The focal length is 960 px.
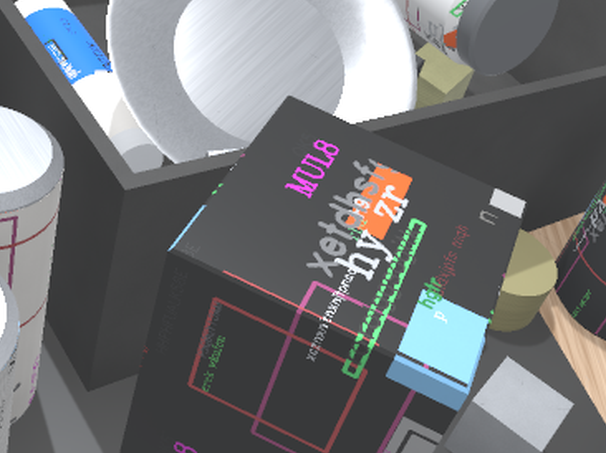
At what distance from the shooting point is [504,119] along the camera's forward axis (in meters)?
0.459

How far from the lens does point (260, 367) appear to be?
22.3cm

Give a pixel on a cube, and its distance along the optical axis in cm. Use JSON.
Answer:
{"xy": [507, 425], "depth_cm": 41.7}

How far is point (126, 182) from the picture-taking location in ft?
1.117

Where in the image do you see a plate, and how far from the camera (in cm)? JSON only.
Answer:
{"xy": [252, 28], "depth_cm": 50.0}

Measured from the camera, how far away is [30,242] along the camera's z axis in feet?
1.055

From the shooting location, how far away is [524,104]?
460 millimetres

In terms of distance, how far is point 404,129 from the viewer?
0.414 metres

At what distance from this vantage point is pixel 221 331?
0.220m
